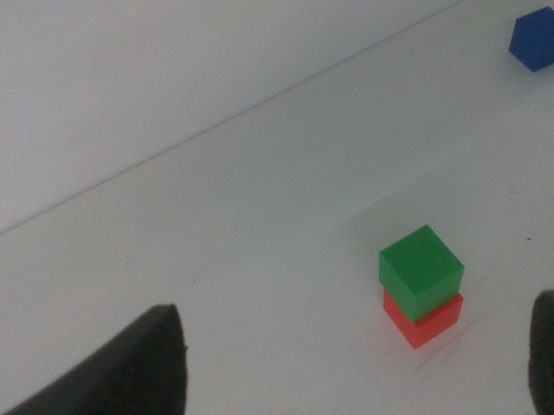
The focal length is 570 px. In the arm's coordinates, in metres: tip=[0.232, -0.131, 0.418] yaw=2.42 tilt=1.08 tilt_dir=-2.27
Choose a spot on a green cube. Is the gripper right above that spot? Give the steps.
Green cube: pixel (420, 266)
Going straight down, the gripper lands: below the picture
Error right in the picture: about 0.040 m
Error up in the picture: about 0.191 m
Picture right, in the arm's axes = (cos(yaw), sin(yaw)) = (cos(2.42), sin(2.42)) = (-0.751, 0.661)
Picture up, in the arm's axes = (-sin(yaw), cos(yaw)) = (-0.661, -0.751)
Move = error right * picture right + error up * picture up = 0.040 * (-0.751, 0.661) + 0.191 * (-0.661, -0.751) = (-0.156, -0.117) m
New position = tip + move = (0.232, -0.131) + (-0.156, -0.117) = (0.076, -0.248) m
Distance to move = sqrt((-0.156)^2 + (-0.117)^2) = 0.195 m
Lined up (within 0.02 m)? 0.195 >= 0.02, so no
